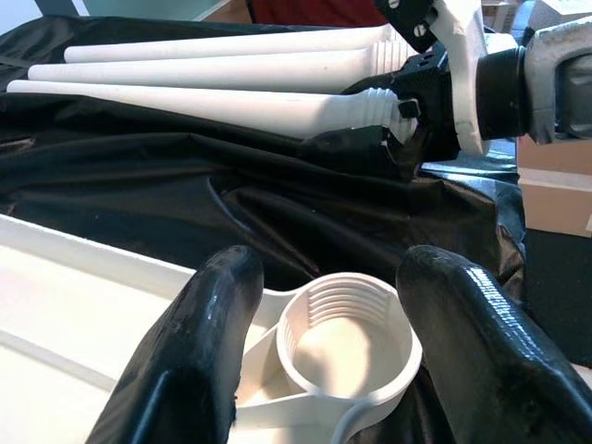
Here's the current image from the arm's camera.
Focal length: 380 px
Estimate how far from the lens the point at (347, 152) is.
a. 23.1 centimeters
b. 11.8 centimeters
a.
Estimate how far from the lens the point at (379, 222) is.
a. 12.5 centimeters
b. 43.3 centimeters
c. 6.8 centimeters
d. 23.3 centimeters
d.
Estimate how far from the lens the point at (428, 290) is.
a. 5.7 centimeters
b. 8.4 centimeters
b.
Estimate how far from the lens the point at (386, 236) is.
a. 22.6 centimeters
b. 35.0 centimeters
a.
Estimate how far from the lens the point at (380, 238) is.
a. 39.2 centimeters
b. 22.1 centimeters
b.
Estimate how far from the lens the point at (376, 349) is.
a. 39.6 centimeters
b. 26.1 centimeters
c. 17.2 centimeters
c.
